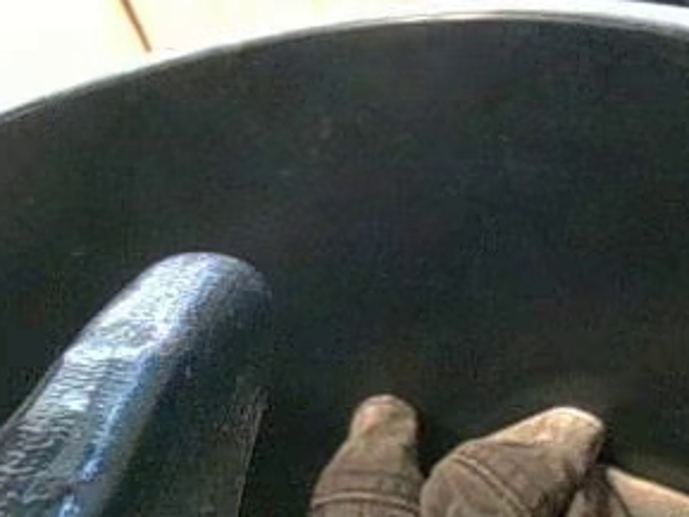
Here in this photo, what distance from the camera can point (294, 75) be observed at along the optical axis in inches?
8.83

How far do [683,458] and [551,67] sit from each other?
141mm

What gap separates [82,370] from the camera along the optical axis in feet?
0.251

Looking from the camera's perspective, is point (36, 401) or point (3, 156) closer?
point (36, 401)

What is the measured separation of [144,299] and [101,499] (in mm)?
25

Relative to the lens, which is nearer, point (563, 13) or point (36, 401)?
point (36, 401)

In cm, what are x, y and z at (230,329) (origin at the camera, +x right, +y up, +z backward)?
(-1.0, -0.6, -8.8)

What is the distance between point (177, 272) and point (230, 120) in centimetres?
14.6

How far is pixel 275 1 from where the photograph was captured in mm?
982

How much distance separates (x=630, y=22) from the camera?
0.187m

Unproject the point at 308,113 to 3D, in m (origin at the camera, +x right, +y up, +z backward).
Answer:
(-0.008, 0.034, -0.232)

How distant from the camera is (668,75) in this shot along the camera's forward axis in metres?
0.189

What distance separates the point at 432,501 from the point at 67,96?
16.1 cm

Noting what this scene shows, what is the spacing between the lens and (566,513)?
301 mm

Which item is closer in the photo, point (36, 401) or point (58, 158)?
point (36, 401)

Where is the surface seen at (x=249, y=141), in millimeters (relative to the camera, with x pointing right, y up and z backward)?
(-22, 28, -240)

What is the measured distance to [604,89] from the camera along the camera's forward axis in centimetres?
20.2

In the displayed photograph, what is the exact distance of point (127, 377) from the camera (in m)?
0.075

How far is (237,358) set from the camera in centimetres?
9.0

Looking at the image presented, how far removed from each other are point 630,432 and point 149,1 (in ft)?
3.759

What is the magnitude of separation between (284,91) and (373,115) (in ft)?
0.069
